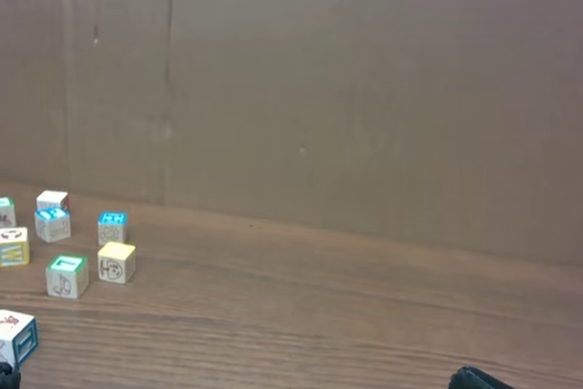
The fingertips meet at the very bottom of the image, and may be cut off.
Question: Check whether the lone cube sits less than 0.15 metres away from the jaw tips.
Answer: no

